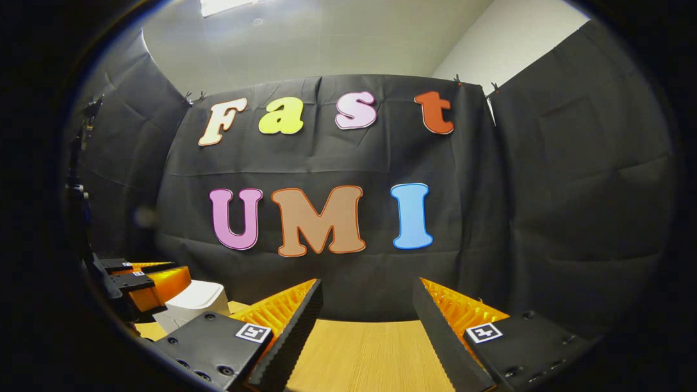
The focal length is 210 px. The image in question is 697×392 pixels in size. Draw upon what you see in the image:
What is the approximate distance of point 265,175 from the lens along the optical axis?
83.3cm

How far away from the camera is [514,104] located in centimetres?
81.7

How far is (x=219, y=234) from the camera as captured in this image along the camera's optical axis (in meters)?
0.790

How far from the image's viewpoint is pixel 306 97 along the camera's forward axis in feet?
3.064

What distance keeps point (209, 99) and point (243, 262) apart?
1.059 meters

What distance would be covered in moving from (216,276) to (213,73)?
2313mm

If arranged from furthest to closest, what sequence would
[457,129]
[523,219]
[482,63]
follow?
[482,63] → [457,129] → [523,219]

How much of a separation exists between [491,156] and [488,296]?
2.445 ft

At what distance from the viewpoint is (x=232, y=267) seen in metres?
0.780

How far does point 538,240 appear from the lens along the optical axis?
1.954 feet

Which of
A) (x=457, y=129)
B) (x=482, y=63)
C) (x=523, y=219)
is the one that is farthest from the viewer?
(x=482, y=63)

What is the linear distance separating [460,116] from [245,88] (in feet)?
3.936

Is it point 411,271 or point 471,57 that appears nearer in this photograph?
point 411,271

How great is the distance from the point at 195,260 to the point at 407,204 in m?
1.009

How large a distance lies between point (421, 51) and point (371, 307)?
2.576 metres

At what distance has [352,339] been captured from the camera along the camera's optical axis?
0.570 meters

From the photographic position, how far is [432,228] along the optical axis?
0.761 meters

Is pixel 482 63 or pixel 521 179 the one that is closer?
pixel 521 179

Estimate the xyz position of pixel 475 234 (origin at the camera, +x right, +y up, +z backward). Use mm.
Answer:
(520, -173, -742)

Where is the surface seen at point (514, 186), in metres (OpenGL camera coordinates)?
(0.787, 0.062, -0.779)

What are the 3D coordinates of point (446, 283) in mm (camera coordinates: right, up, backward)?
(383, -391, -705)

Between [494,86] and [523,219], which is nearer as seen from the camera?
[523,219]

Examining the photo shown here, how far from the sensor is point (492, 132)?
0.880 meters
